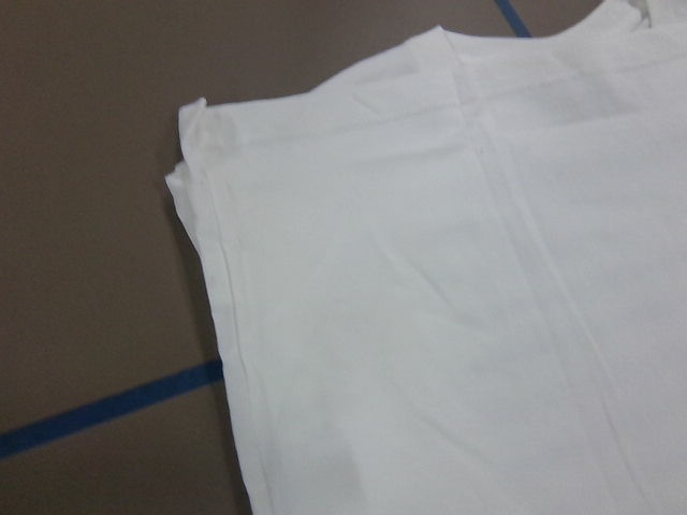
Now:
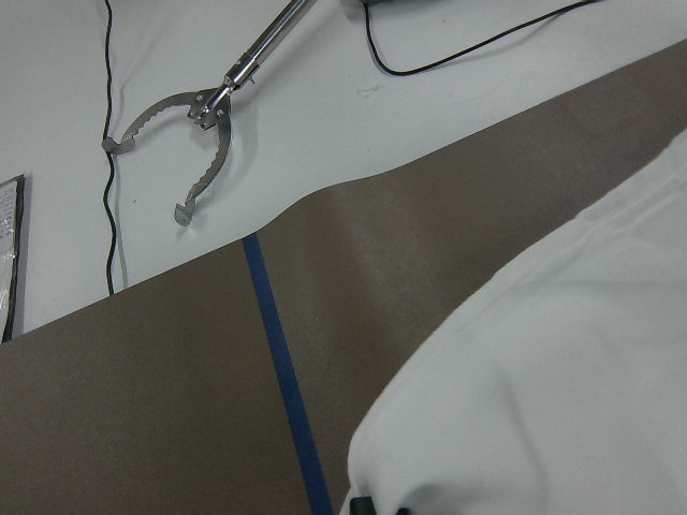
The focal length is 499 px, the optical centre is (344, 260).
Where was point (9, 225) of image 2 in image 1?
out of view
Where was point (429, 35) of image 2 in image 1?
out of view
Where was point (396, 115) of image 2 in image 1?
out of view
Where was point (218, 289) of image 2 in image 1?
out of view
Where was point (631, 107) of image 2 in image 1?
out of view
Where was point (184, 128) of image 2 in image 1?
out of view
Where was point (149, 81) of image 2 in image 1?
out of view
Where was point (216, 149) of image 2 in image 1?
out of view
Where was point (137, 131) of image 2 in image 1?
out of view
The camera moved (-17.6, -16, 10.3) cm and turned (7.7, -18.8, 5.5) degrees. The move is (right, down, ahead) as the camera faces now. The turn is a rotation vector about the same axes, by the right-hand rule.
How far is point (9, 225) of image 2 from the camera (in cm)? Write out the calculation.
Same point in image 1: out of view, so can't triangulate
Depth by eye ≈ 52.6 cm
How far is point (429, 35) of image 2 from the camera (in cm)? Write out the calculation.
Same point in image 1: out of view, so can't triangulate
Depth by eye ≈ 52.7 cm
